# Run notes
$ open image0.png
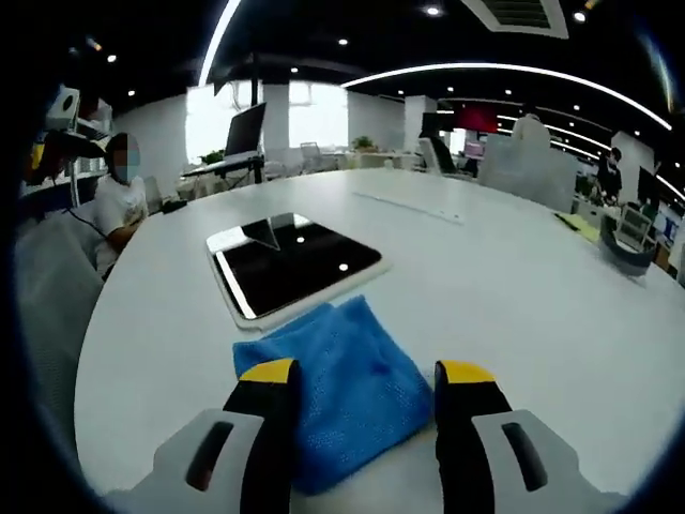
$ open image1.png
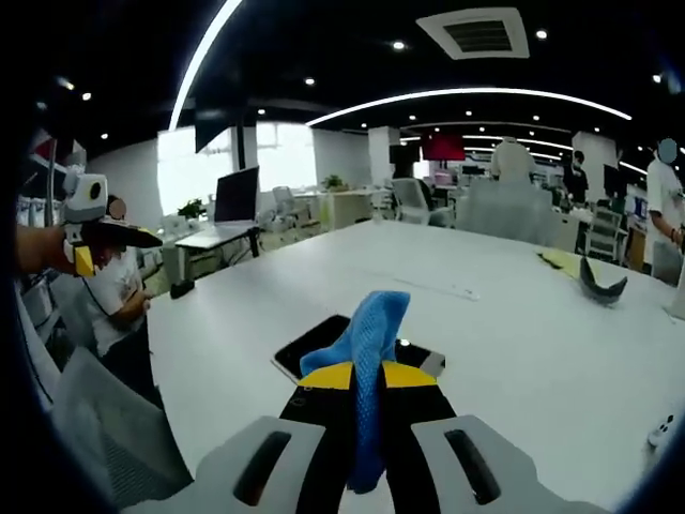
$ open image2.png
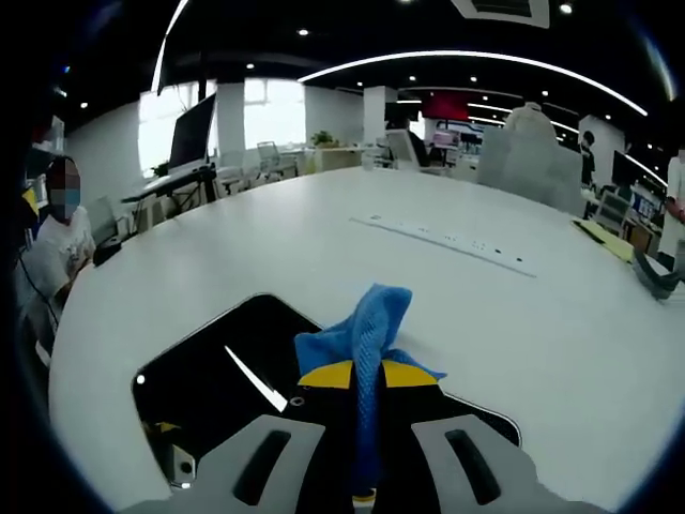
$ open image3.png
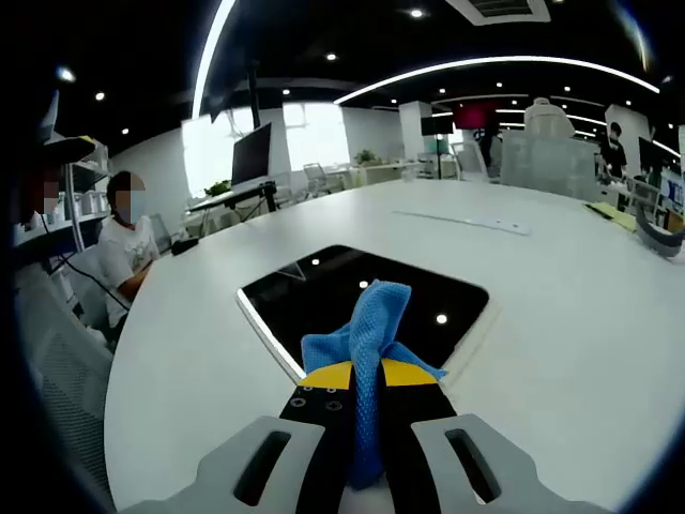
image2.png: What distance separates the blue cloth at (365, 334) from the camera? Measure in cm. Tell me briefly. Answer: 11.5cm.
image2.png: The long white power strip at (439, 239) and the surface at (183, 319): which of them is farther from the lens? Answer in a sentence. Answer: The more distant is the long white power strip at (439, 239).
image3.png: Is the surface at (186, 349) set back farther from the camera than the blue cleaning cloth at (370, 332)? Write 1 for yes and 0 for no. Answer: 1
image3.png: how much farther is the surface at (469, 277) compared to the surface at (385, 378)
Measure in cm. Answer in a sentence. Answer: I'd say 12.9cm.
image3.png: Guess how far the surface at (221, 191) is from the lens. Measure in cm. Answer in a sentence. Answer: That's 232.5cm.
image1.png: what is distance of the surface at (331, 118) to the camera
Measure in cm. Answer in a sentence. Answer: The camera is 489.3cm from the surface at (331, 118).
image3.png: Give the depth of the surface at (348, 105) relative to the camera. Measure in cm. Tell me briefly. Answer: About 498.1cm from the camera.
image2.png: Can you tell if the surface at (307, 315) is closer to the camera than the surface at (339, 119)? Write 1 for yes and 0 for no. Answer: 1
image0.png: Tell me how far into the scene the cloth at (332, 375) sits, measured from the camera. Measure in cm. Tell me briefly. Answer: 10.4cm, roughly.
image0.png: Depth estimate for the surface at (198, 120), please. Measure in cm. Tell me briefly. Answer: 287.5cm.
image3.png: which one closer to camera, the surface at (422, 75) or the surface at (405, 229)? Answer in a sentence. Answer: It looks like the surface at (405, 229) is nearer.
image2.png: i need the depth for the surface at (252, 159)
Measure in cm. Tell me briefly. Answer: Looks like 405.5cm.
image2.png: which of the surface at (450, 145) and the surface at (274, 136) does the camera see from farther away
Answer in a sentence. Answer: It's the surface at (274, 136).
